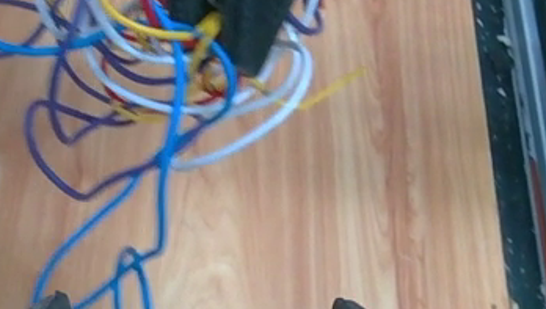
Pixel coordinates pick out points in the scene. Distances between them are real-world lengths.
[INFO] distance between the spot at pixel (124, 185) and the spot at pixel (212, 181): 0.05 m
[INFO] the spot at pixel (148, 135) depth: 0.38 m
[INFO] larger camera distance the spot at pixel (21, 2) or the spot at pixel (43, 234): the spot at pixel (21, 2)
